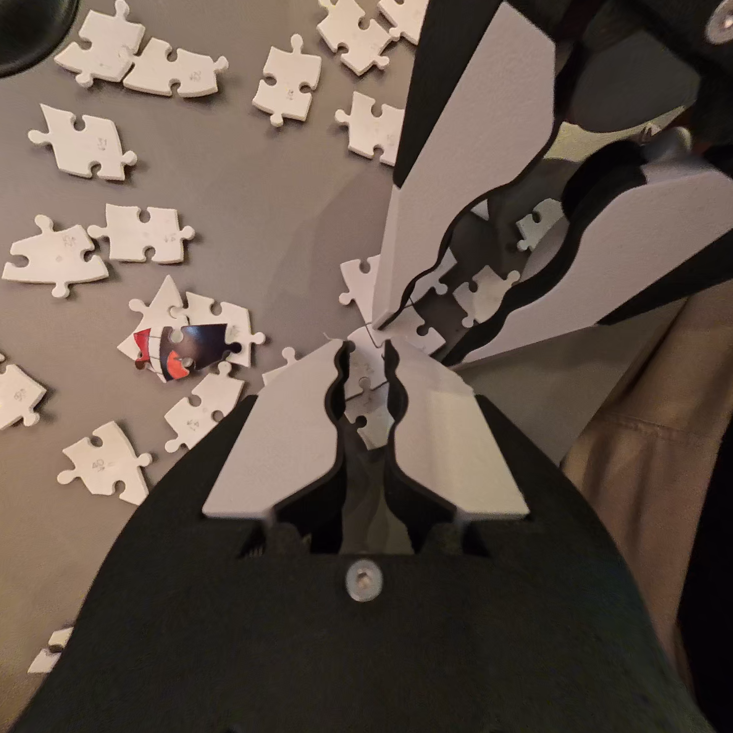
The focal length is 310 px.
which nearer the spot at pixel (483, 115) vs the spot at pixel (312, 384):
the spot at pixel (483, 115)
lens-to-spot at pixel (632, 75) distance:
7.5 cm
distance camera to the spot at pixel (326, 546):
14.6 cm
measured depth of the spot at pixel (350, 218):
14.9 cm
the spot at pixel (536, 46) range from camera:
6.2 cm
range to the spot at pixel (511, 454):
7.5 cm
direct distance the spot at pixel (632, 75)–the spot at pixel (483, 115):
4.0 cm
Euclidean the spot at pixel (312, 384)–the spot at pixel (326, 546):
9.3 cm
